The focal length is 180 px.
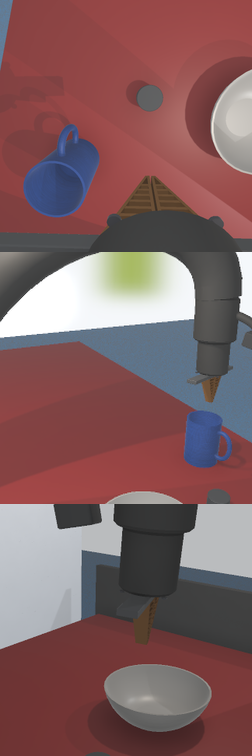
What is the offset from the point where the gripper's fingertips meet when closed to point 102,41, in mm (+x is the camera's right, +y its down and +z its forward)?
(-55, -177, 173)

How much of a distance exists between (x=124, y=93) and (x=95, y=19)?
12.6 cm

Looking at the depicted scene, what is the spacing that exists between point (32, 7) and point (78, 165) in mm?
259

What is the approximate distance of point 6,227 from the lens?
36.2 cm

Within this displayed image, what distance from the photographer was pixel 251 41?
11.21 inches

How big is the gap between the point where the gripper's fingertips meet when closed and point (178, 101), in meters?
0.220

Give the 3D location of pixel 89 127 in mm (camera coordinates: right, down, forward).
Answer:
(-67, 3, 319)

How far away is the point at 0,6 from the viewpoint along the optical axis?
2.881ft

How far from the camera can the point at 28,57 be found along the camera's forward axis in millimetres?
297

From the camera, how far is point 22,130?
32.2 cm

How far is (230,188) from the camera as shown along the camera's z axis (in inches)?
13.25

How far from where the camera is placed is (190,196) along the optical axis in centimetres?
34.2

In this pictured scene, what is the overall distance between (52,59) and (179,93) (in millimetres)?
223

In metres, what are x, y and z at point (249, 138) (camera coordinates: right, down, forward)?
(0.223, 0.023, 0.311)

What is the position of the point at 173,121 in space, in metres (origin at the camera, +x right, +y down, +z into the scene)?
(0.086, -0.009, 0.313)

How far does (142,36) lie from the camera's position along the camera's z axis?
11.30 inches

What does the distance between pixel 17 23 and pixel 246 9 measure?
368mm

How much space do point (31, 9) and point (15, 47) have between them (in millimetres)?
66

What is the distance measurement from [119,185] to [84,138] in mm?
113

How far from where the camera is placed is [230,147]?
30.4cm

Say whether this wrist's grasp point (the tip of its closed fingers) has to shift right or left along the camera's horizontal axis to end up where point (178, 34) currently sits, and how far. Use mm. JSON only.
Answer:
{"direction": "right", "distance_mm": 70}
